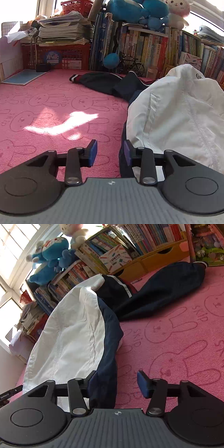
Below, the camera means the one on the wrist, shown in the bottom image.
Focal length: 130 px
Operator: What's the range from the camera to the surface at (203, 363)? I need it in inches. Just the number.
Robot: 5.4
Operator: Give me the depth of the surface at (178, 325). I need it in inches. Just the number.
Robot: 8.4
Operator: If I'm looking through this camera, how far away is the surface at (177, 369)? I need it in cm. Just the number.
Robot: 15.8
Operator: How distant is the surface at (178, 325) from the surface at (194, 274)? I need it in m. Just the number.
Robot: 0.158
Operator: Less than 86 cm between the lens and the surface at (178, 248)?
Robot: Yes
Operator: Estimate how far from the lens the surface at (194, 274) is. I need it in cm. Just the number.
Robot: 24.4
